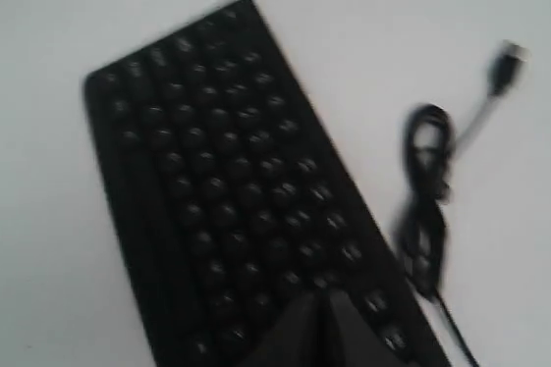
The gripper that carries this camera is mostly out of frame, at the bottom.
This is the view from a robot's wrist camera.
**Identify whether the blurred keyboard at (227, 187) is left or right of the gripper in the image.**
Left for the blurred keyboard at (227, 187).

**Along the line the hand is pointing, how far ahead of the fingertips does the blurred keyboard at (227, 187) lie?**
17.5 cm along the approach axis.

